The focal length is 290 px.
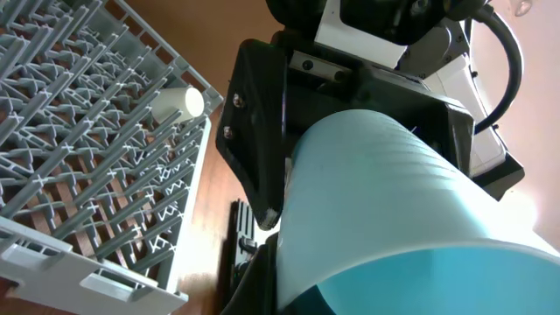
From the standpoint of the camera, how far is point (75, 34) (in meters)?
0.518

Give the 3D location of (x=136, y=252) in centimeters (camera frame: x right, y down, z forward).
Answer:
(-21.2, 13.8, 41.4)

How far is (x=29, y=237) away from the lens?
0.239 meters

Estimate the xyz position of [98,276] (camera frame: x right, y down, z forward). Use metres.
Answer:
(-0.194, 0.127, 0.299)

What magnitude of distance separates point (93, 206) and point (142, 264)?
13.2 cm

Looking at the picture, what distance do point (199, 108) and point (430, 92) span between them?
0.490 metres

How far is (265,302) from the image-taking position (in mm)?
60

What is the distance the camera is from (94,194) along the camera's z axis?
0.387 meters

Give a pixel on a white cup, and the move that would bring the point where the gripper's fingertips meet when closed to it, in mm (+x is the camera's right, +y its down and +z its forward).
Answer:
[179,104], offset (-192, -136, 447)

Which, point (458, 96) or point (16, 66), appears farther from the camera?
point (16, 66)

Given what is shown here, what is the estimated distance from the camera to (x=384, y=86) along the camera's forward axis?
0.153 meters

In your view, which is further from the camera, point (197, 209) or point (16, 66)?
point (197, 209)

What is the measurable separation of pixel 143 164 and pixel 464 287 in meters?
0.478

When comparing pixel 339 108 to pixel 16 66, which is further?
pixel 16 66

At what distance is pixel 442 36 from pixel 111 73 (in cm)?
55.9

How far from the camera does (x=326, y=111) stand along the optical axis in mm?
170

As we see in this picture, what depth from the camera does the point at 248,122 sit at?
0.141m

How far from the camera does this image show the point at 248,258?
0.576m
